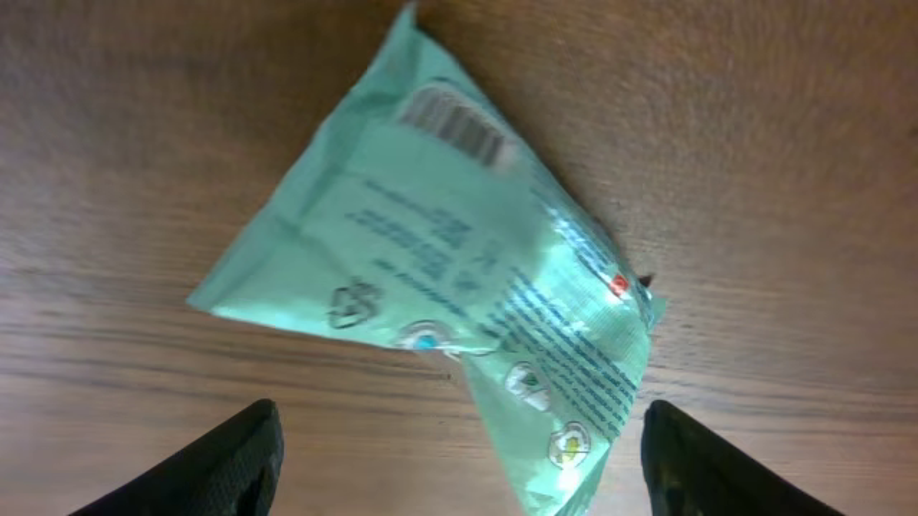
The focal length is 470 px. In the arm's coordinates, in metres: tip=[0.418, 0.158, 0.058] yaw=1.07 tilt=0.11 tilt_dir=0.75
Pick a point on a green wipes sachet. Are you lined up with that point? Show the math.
Green wipes sachet: pixel (419, 245)
Spot straight below the gripper: (435, 275)
Error right in the picture ≈ -0.006 m
Error up in the picture ≈ 0.029 m
Picture right, in the arm's axes = (cos(yaw), sin(yaw)) = (cos(1.07), sin(1.07)) = (0.480, 0.877)
Picture up, in the arm's axes = (-sin(yaw), cos(yaw)) = (-0.877, 0.480)
Move = error right × picture right + error up × picture up = -0.006 × (0.480, 0.877) + 0.029 × (-0.877, 0.480) = (-0.028, 0.009) m
New position = tip + move = (0.418, 0.158) + (-0.028, 0.009) = (0.390, 0.167) m
Length of the move = √((-0.028)² + 0.009²) = 0.029 m
Lined up (within 0.02 m)? 0.029 ≥ 0.02, so no
